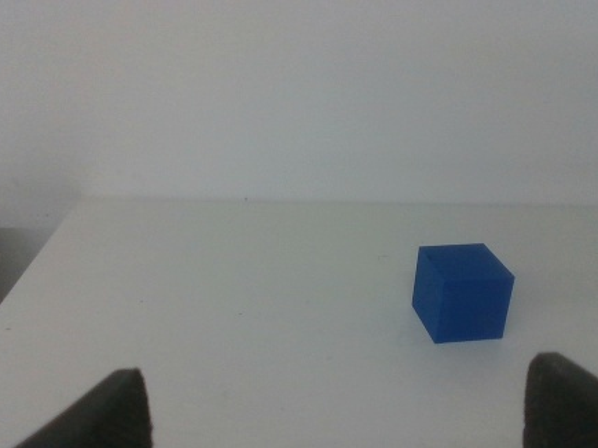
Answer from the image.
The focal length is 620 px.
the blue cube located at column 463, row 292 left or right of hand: right
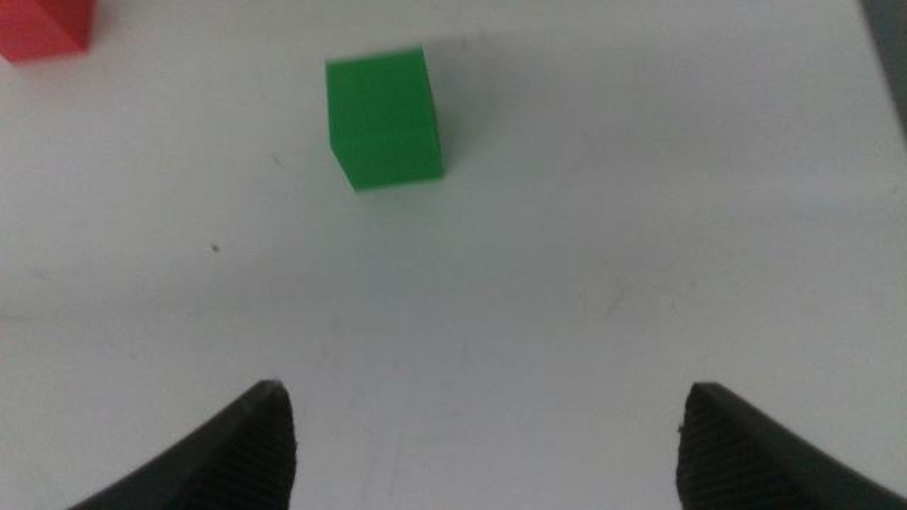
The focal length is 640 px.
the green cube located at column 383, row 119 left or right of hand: left
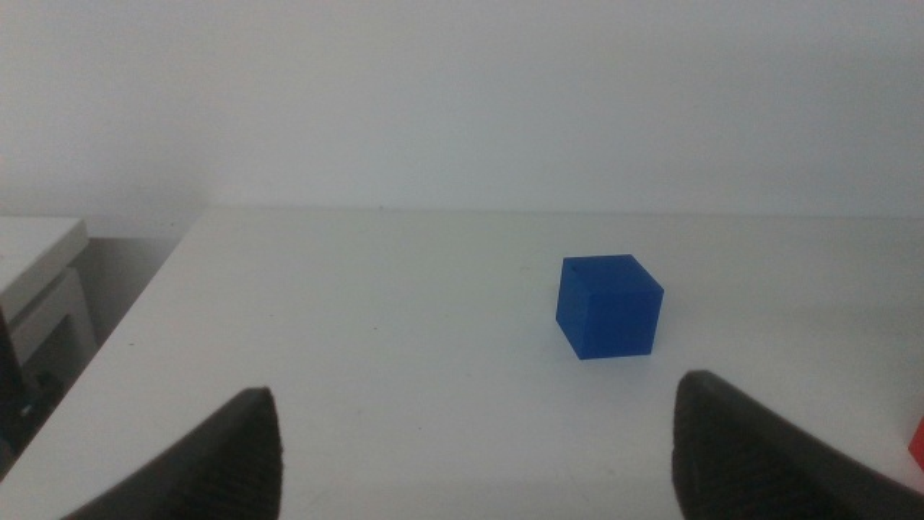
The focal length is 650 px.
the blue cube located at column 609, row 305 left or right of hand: right
